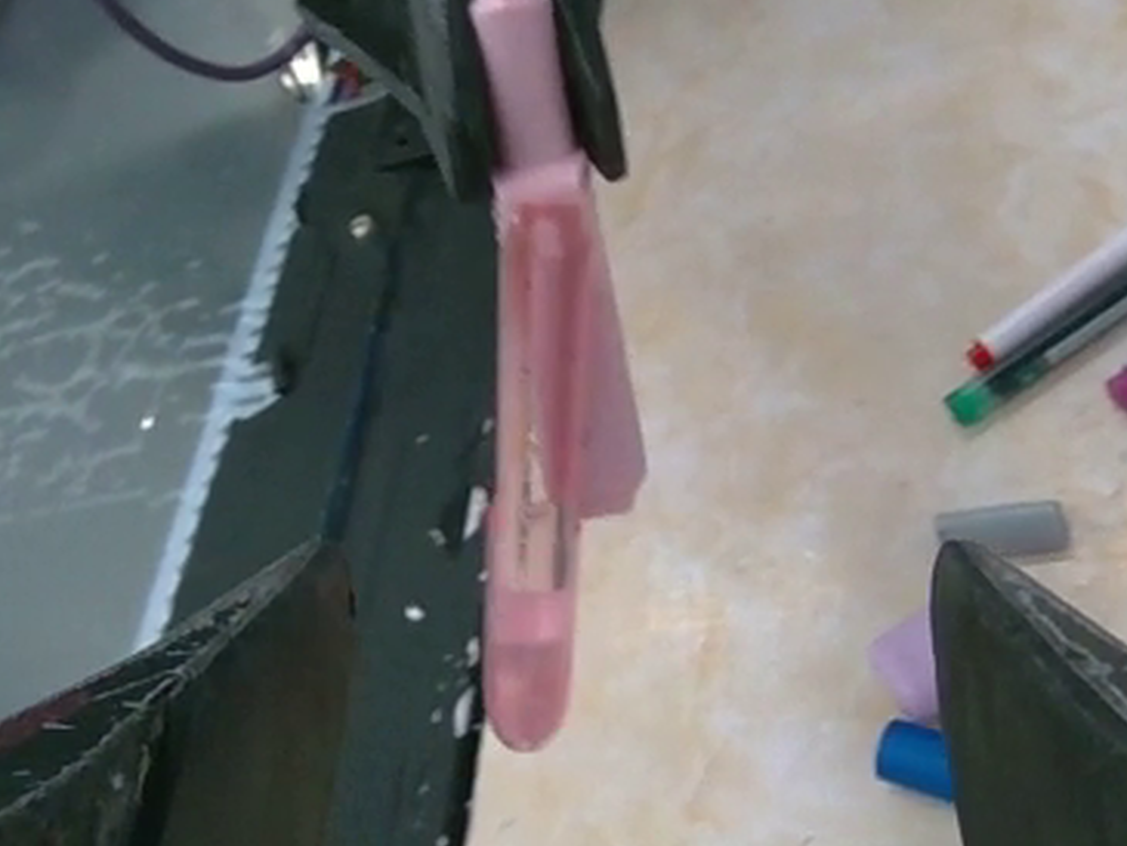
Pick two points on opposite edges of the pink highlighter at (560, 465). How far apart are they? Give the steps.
Real span ≈ 9.5 cm
Edge pixels: (553, 24), (565, 707)
Apparent span = sqrt((565 - 553)^2 + (707 - 24)^2) = 683 px
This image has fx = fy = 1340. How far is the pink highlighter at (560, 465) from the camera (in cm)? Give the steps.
Distance = focal length * real span / apparent span = 1340 * 9.5 / 683 = 18.6 cm
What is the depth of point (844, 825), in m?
0.312
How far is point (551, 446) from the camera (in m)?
0.173
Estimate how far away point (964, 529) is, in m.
0.332
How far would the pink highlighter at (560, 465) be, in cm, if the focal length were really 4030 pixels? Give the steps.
Distance = focal length * real span / apparent span = 4030 * 9.5 / 683 = 56.1 cm
